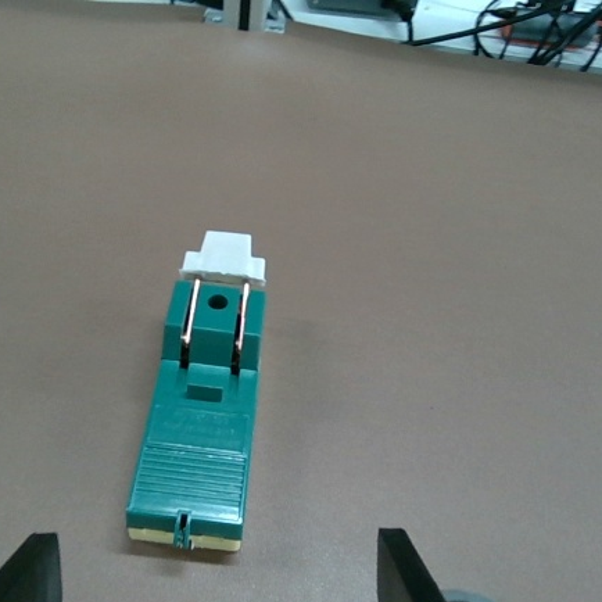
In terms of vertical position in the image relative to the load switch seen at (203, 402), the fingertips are further down.
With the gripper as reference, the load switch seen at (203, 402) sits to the left.
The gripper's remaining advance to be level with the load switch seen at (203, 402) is 6 centimetres.
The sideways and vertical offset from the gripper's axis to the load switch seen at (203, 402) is 1 centimetre left and 3 centimetres up.
